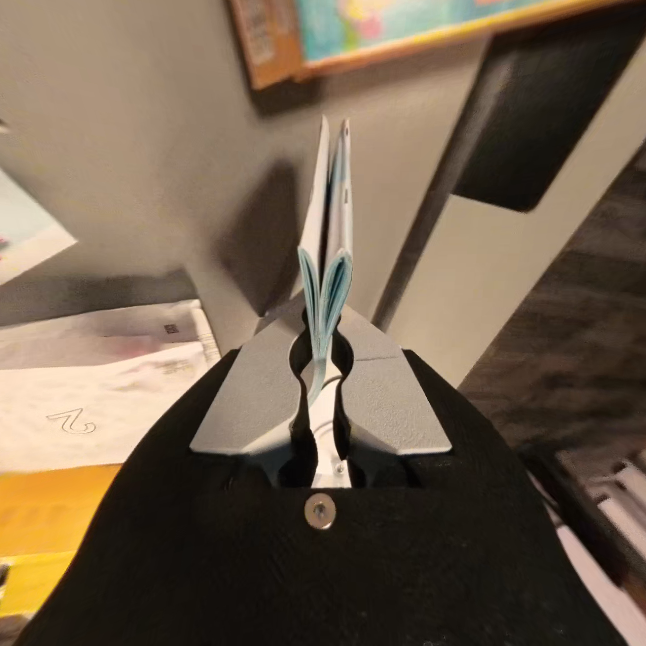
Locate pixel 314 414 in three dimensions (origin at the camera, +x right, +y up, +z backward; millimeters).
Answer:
(-12, -130, -386)

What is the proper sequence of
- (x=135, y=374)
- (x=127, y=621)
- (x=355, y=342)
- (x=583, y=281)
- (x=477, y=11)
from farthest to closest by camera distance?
(x=583, y=281)
(x=135, y=374)
(x=477, y=11)
(x=355, y=342)
(x=127, y=621)

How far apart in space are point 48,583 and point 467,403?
672 millimetres

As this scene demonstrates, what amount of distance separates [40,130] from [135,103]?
6.2cm

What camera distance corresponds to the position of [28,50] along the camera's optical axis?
151mm

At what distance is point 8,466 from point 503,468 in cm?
46.7

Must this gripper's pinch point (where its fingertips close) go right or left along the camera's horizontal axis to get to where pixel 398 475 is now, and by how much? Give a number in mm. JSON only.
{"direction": "right", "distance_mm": 17}

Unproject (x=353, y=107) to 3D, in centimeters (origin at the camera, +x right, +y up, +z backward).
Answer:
(2.1, 15.1, -19.0)

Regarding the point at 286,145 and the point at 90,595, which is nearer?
the point at 90,595

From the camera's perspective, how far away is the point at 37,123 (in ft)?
0.555

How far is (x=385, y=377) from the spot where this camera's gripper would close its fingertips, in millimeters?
78

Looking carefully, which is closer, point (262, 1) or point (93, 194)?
point (262, 1)

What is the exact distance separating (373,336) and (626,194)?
1.575 metres

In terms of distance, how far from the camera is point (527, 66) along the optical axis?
192 millimetres

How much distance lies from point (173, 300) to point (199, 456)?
0.227 metres

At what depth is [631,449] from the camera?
2.632 m

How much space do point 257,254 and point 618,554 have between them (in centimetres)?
298.4

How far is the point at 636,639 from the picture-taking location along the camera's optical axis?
71.90 inches

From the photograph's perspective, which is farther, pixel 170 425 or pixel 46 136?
pixel 46 136

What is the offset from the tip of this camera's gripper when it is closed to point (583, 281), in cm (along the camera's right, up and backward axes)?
(121.4, 18.0, -111.1)

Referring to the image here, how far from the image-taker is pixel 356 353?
94 millimetres

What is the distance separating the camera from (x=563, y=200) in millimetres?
257

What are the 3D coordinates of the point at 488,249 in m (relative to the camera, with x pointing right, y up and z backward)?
(0.168, 0.075, -0.275)

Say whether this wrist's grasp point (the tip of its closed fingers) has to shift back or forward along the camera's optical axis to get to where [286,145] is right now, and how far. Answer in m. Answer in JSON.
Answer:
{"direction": "forward", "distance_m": 0.044}

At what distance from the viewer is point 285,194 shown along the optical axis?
216 millimetres

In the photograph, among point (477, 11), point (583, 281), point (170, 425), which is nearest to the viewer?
point (170, 425)

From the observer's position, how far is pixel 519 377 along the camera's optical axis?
64.23 inches
